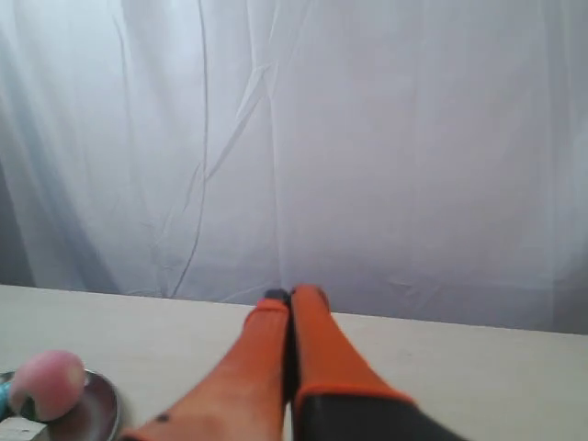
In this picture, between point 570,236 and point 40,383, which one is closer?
point 40,383

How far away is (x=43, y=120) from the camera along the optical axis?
0.983 m

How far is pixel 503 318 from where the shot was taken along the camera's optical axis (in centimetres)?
78.8

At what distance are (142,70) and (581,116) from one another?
747 mm

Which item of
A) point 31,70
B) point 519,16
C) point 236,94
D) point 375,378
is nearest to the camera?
point 375,378

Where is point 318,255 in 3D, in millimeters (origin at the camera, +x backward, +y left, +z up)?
(-868, -49, -104)

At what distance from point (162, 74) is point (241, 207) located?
29.1 cm

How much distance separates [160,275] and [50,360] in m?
0.480

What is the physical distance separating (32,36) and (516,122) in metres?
0.921

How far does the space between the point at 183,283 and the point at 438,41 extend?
27.30 inches

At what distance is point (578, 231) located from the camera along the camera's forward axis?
2.336ft

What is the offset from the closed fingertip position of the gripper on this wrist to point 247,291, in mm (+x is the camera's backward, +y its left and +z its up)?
(-826, 94, -156)

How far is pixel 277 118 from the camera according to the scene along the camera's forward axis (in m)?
0.815

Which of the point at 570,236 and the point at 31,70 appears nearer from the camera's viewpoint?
the point at 570,236

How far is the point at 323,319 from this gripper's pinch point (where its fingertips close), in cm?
2.5

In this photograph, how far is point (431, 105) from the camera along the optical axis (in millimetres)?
726

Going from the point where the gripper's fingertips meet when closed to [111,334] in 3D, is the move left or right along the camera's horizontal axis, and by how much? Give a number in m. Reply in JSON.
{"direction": "left", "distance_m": 0.283}

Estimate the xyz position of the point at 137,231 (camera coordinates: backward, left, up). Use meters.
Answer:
(-0.992, 0.340, -0.064)

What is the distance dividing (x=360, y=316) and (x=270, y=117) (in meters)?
0.380

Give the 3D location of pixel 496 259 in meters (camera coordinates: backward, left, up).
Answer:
(-0.763, -0.341, -0.097)

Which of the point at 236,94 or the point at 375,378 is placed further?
the point at 236,94

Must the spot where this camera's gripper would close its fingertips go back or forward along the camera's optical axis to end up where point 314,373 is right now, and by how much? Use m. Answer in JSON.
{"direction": "back", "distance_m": 0.044}

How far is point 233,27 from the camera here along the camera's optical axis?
0.789 m

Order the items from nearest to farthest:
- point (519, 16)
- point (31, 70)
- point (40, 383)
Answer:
point (40, 383) → point (519, 16) → point (31, 70)

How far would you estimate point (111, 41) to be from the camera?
87.2 cm

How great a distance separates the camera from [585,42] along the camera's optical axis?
25.30 inches

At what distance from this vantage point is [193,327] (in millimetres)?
724
